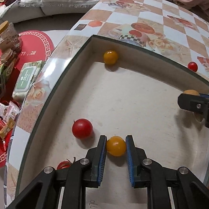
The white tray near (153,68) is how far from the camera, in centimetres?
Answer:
Maybe 17.0 cm.
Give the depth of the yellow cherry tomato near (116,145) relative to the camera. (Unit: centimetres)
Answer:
The yellow cherry tomato near (116,145) sits about 10.9 cm away.
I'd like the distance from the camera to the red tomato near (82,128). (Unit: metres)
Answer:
The depth is 0.116 m.
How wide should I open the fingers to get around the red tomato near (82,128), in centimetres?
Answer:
Roughly 2.2 cm.
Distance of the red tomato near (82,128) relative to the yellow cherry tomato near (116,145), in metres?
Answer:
Straight line: 0.038 m.
